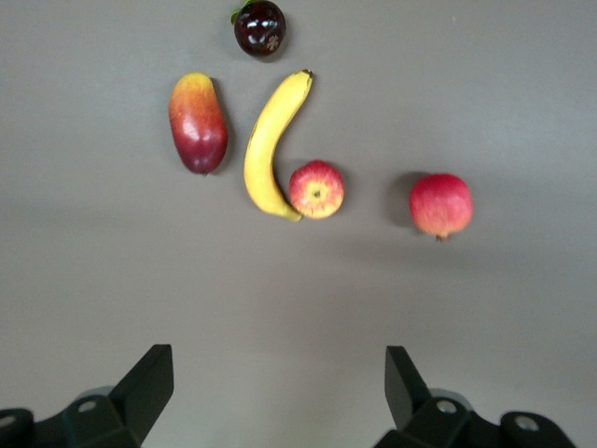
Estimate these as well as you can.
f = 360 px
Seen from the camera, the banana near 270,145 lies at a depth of 45cm.
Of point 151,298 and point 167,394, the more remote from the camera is point 151,298.
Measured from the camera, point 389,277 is 53cm away.
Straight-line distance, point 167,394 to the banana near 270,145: 35cm.
